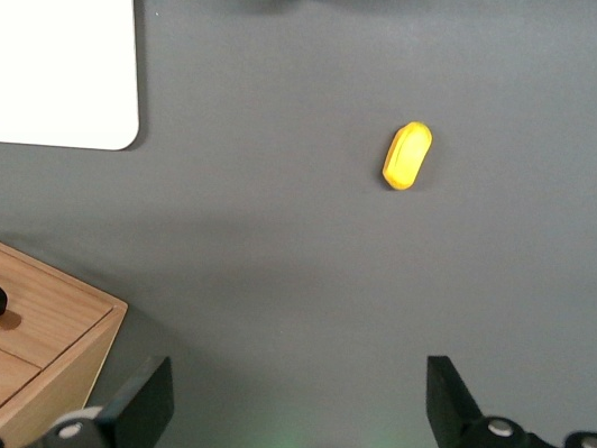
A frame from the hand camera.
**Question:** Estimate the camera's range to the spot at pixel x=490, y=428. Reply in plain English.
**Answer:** It's about 9.2 cm away.

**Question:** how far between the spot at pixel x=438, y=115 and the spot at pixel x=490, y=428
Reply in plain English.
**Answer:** Around 48.1 cm, point to point.

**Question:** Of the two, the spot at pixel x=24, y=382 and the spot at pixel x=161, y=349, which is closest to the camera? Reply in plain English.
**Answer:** I'd say the spot at pixel x=24, y=382.

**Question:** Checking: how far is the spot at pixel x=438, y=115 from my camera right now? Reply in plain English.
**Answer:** 51.9 cm, roughly.

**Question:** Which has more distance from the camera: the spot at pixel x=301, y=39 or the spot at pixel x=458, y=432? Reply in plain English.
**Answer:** The spot at pixel x=301, y=39 is further away.

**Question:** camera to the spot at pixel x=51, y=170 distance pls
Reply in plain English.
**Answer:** About 57.8 cm from the camera.

